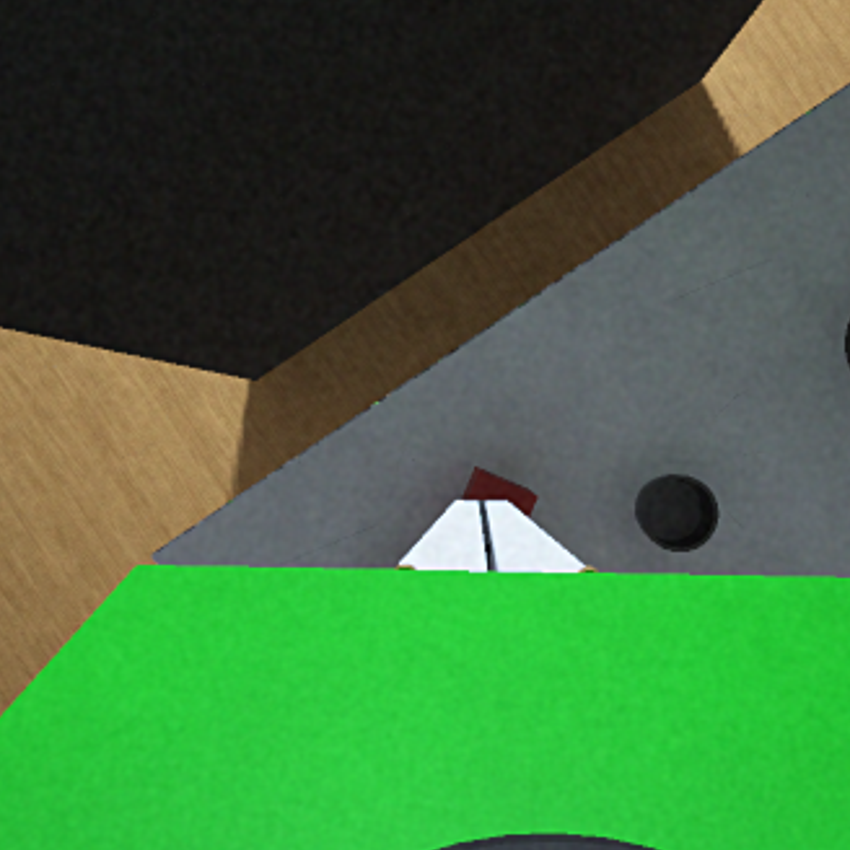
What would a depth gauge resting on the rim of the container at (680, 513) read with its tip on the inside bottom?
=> 1.7 cm
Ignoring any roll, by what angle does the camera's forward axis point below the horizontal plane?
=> 88 degrees
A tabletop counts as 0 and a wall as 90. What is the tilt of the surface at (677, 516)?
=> 0 degrees
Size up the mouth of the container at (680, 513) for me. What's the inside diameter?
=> 4.8 cm
